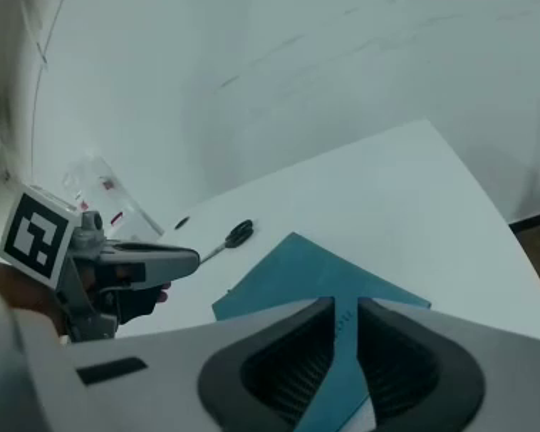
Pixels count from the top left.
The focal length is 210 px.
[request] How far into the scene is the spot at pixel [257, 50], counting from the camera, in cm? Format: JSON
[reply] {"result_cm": 59.5}
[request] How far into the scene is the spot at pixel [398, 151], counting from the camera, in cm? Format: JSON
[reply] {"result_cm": 32.9}
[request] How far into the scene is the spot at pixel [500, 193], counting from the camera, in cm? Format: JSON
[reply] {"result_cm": 50.1}
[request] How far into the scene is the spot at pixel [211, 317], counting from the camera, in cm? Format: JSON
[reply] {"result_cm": 30.5}
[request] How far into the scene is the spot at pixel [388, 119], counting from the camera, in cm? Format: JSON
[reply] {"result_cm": 55.4}
